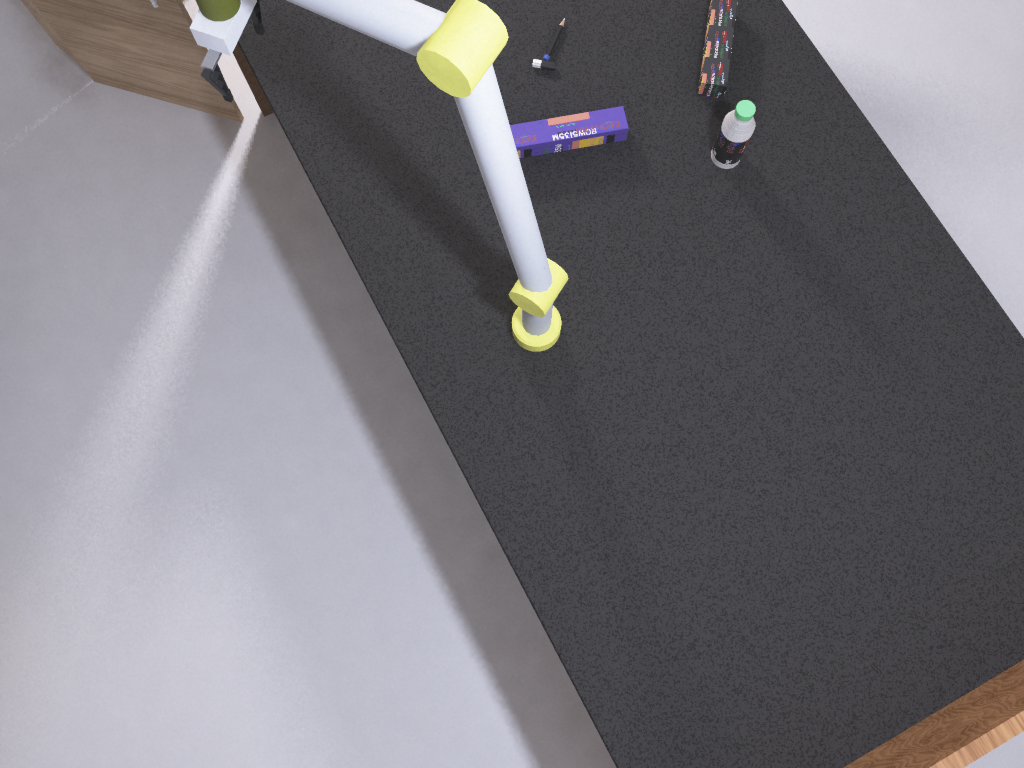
farther from viewpoint pixel x=532, y=286 vs pixel x=562, y=146:
pixel x=562, y=146
farther from lens, pixel x=318, y=303 or the bottle at x=734, y=135:
pixel x=318, y=303
the box at x=570, y=132 → pixel x=217, y=296 length:
4 feet
the box at x=570, y=132 depth:
5 feet
pixel x=499, y=154 camera range:
3 feet
pixel x=442, y=37 camera distance:
3 feet
direct distance pixel x=93, y=493–the bottle at x=734, y=135:
5 feet
pixel x=93, y=493 distance from lens:
7 feet
